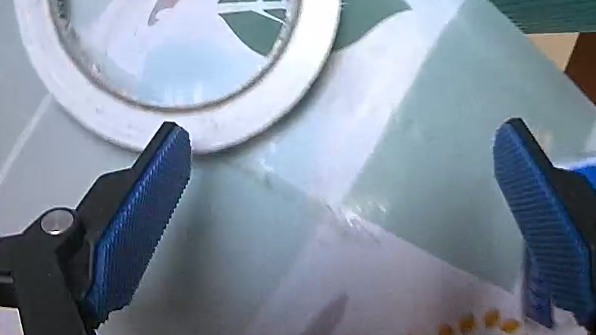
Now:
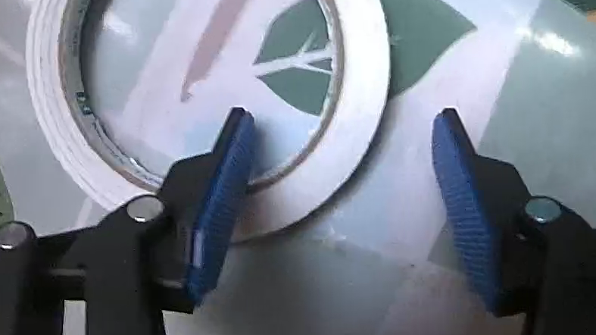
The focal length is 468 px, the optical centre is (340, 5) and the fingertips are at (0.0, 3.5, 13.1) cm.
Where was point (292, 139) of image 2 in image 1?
[240, 72]
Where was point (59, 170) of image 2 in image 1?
[25, 65]
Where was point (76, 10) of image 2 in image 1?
out of view
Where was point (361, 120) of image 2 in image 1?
[303, 66]
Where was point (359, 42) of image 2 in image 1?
out of view
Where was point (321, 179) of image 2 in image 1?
[261, 109]
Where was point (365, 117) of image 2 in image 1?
[307, 63]
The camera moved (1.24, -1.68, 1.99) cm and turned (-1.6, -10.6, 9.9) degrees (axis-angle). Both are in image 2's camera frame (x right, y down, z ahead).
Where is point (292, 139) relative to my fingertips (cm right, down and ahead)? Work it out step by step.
In image 1: (240, 72)
Lens distortion: small
Corrected for the turn = (240, 72) rotated by (1.6, 10.6, -9.9) degrees = (339, 66)
Shift in y = 66 - 139 = -73 px
Pixels from centre = 66 - 5 = 61 px
Depth = (focal length * move down - pixels from centre * move ahead) / shift = (468 * (-1.68) - 61 * 1.99) / (-73) = (-786.24 - 121.39) / (-73) = -907.63 / (-73) = 12.4 cm
Right of the camera ~ -1.3 cm
Down from the camera ~ 3.7 cm
From the fingertips = (right, down, depth) - fingertips = (-1.3, 3.7, 12.4) - (0.0, 3.5, 13.1) = (-1.3, 0.2, -0.7) cm
Between the fingers? yes
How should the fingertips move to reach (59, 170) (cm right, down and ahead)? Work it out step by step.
In image 1: (25, 65)
Lens distortion: noticeable, but triangulation still works here
Corrected for the turn = (25, 65) rotated by (1.6, 10.6, -9.9) degrees = (151, 88)
Shift in x = 151 - 59 = 92 px
Pixels from centre = 151 - 340 = -189 px
Depth = (focal length * move right - pixels from centre * move ahead) / shift = (468 * 1.24 - (-189) * 1.99) / 92 = (580.32 - (-376.11)) / 92 = 956.43 / 92 = 10.4 cm
Right of the camera ~ -7.6 cm
Down from the camera ~ 4.5 cm
From the fingertips = (right, down, depth) - fingertips = (-7.6, 4.5, 10.4) - (0.0, 3.5, 13.1) = (-7.6, 1.0, -2.7) cm
Between the fingers? no
